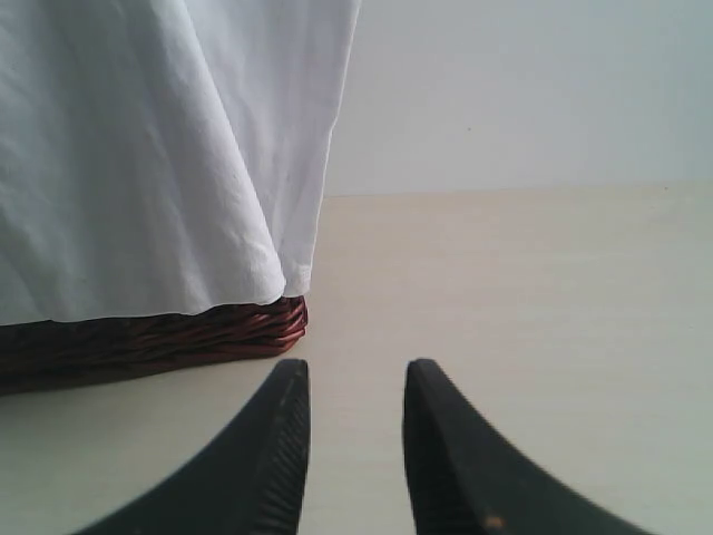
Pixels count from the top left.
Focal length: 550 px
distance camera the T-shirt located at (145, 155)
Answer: I'd estimate 0.28m.
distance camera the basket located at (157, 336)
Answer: I'd estimate 0.41m.
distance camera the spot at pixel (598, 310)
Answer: I'd estimate 0.45m.
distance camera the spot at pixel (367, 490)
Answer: I'd estimate 0.32m.
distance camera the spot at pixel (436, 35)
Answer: I'd estimate 0.58m.
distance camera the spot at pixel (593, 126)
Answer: I'd estimate 0.62m.
